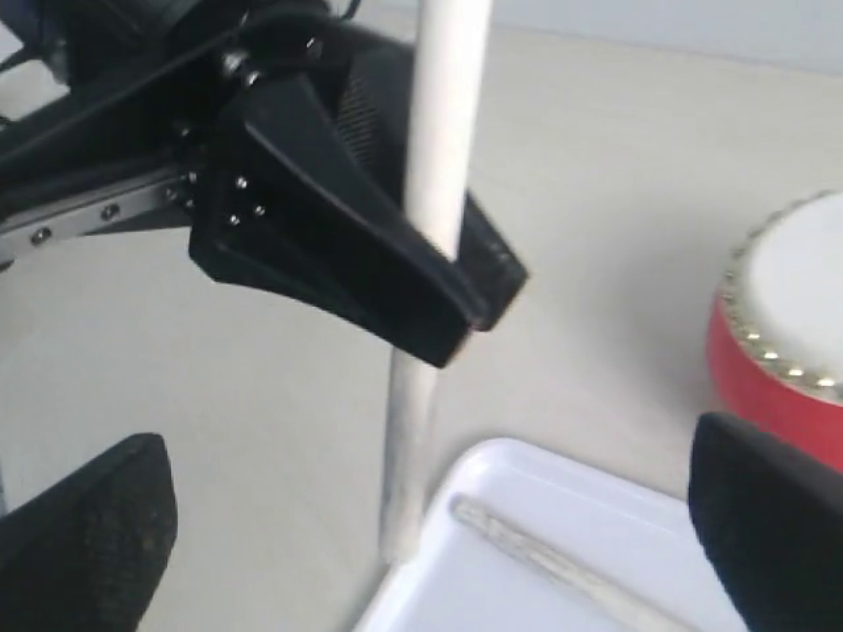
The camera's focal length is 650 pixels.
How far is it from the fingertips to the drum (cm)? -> 21.3cm
